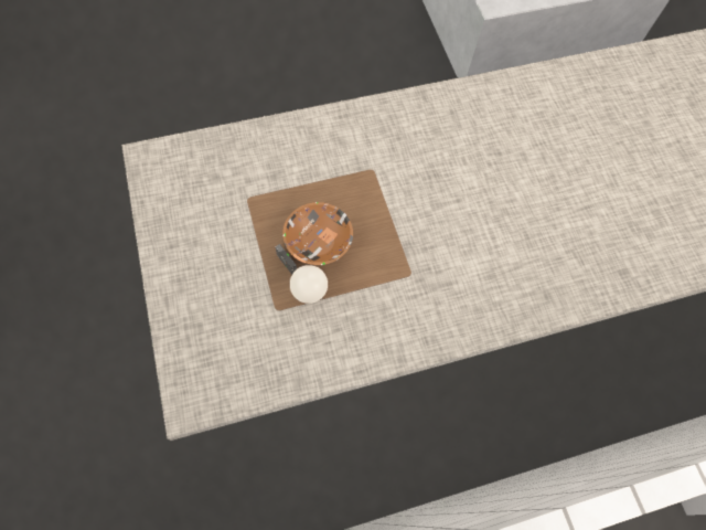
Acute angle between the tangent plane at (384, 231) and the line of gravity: 90 degrees
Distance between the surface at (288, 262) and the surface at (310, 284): 7.3 cm
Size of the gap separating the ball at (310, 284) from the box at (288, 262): 0.9 cm
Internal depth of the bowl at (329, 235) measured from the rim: 3.1 cm
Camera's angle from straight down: 24 degrees
